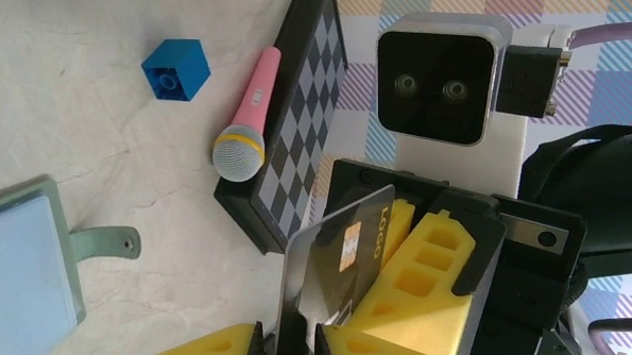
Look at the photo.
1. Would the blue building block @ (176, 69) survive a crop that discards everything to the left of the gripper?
no
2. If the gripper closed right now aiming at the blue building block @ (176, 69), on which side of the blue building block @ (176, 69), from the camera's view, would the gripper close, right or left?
right
